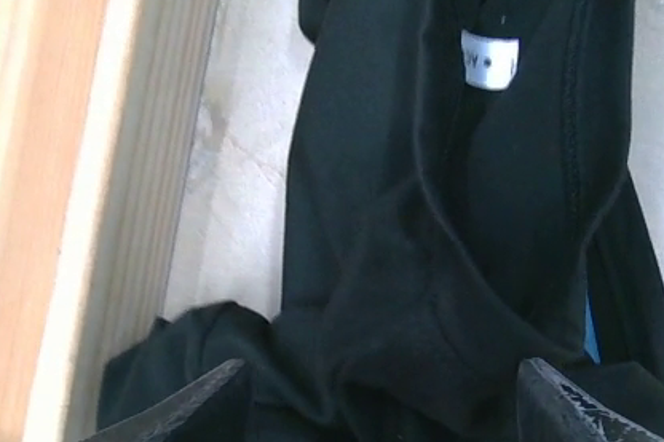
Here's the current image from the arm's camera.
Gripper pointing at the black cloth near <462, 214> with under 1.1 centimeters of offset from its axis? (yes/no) No
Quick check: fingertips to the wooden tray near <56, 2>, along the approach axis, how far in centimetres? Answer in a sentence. For the fingertips to be even with the wooden tray near <56, 2>, the arm must advance 22.5 centimeters.
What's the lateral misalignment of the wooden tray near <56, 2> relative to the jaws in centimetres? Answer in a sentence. The left/right gap between the gripper fingers and the wooden tray near <56, 2> measures 17.1 centimeters to the left.
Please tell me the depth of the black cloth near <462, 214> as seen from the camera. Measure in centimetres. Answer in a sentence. The black cloth near <462, 214> lies at roughly 18.5 centimeters from the camera.
